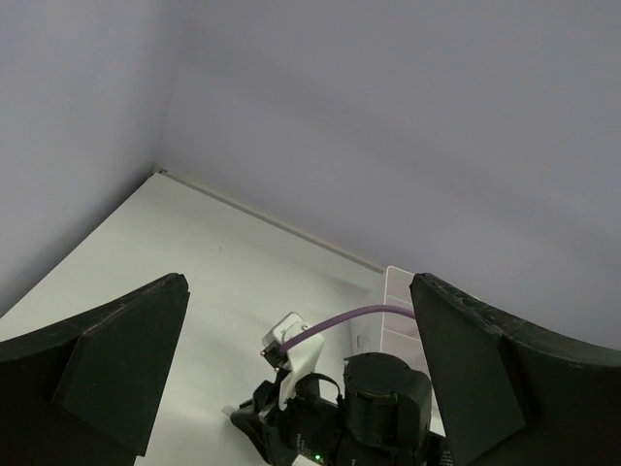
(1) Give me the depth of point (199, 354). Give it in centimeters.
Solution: It's about 50 centimeters away.
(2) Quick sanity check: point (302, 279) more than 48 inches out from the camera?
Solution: nope
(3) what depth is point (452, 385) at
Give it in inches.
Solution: 4 inches.
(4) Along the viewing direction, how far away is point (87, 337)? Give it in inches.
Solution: Somewhere near 3 inches.
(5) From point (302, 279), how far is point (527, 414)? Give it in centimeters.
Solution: My estimate is 64 centimeters.
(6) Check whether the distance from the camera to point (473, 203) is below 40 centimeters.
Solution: nope
